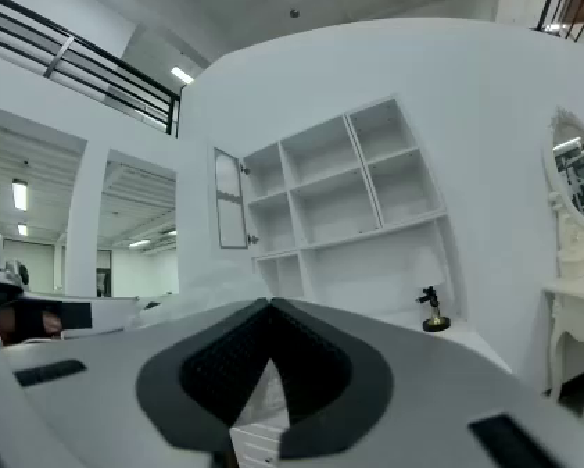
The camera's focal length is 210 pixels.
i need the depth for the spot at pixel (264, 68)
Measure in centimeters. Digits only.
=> 164.9
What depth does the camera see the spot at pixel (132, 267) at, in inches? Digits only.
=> 222.4
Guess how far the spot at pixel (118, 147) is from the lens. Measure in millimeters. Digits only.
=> 1513
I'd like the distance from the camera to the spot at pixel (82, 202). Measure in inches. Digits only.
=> 47.0
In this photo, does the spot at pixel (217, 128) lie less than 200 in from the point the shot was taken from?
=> yes
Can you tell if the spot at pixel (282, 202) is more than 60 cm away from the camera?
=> yes
